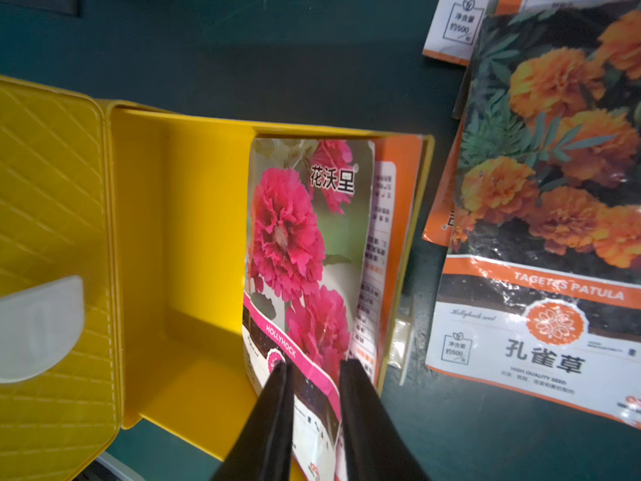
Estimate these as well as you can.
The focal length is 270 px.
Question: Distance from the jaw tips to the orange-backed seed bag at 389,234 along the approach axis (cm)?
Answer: 2.3

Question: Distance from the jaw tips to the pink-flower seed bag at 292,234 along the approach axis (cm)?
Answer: 4.8

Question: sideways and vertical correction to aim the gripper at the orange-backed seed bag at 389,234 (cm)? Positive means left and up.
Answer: -2.3, 4.4

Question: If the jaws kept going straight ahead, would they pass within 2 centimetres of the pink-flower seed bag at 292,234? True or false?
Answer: False

